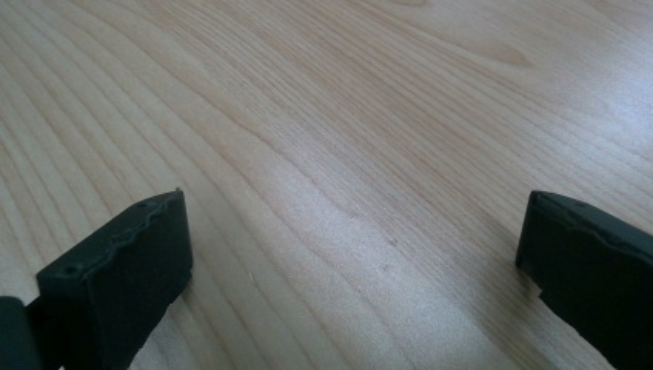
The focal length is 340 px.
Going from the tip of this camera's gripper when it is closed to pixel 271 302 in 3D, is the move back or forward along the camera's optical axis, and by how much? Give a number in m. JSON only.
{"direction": "back", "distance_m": 0.022}

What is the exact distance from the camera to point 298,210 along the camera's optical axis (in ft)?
0.337

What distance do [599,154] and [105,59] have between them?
18.4 cm

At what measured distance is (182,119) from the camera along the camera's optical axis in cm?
11.8

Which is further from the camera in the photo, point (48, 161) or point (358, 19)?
point (358, 19)

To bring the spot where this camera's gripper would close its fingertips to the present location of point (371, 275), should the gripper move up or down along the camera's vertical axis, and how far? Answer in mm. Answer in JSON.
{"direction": "down", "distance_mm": 19}

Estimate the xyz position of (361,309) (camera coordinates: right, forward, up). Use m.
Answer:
(0.010, 0.090, -0.033)

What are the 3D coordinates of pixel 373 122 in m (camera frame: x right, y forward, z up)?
(0.017, 0.117, 0.022)

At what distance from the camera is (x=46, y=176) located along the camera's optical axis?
108 mm

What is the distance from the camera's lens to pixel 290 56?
0.131 m

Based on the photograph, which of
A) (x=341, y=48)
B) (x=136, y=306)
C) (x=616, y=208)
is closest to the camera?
(x=136, y=306)

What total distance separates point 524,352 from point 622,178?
6.7 cm

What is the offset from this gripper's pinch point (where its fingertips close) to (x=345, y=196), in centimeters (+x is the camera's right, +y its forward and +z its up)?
(-0.3, -0.8, 0.3)

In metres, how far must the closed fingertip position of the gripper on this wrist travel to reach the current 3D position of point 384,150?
0.021

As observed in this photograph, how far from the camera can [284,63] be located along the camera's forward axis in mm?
130

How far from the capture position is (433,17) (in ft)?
0.463

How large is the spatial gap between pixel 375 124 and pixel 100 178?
3.64 inches

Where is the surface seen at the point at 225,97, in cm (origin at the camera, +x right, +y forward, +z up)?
(-3.7, 12.2, 3.2)

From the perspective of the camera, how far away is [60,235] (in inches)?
3.90

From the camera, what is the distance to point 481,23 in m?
0.139

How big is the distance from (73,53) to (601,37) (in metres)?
0.213

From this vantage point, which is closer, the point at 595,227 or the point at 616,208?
the point at 595,227

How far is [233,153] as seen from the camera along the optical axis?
11.2 centimetres

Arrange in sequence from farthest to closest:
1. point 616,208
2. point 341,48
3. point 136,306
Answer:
1. point 341,48
2. point 616,208
3. point 136,306

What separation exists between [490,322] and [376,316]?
3.0 cm

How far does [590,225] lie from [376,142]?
63 millimetres

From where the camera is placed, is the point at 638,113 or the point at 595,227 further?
the point at 638,113
